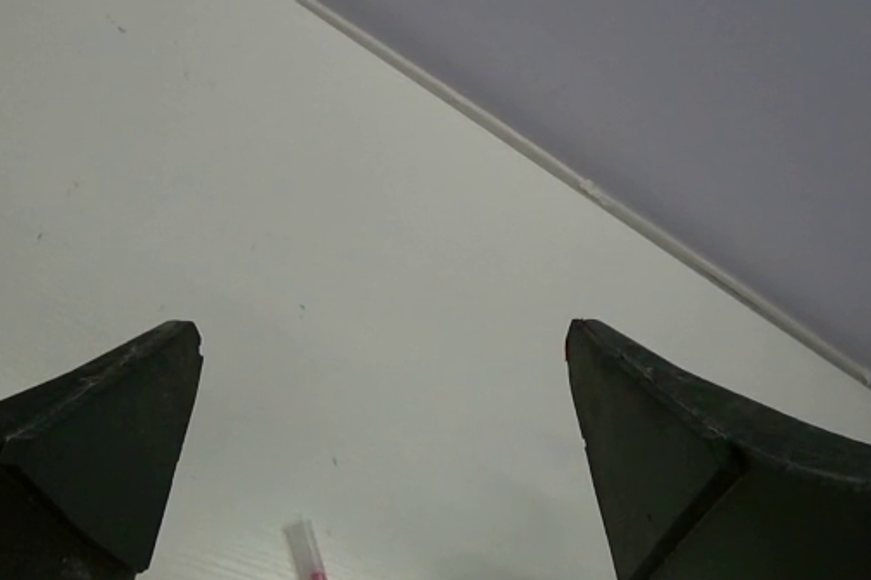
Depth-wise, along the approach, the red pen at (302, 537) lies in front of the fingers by 4.4cm.
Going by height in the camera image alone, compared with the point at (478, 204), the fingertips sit lower.
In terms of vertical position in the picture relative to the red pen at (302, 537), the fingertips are further up.
